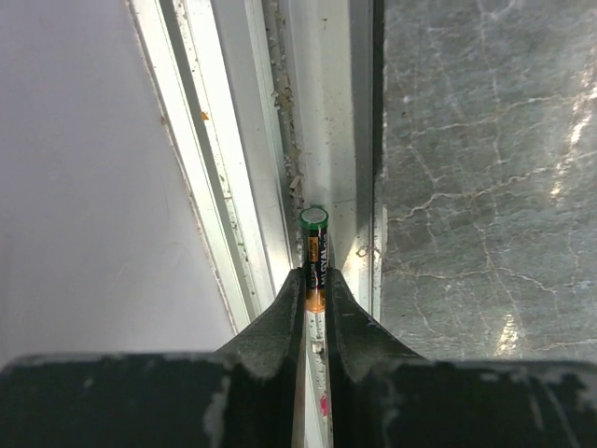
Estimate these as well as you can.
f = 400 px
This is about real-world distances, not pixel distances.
The distance separating the spot at pixel <187, 144> and the spot at pixel <582, 333> is roughly 158 millimeters.
The distance separating the spot at pixel <145, 118> and the spot at pixel <454, 292> is roughly 121 millimeters.
The distance separating the spot at pixel <85, 329> and the spot at pixel <147, 305> is roughly 32 millimeters.
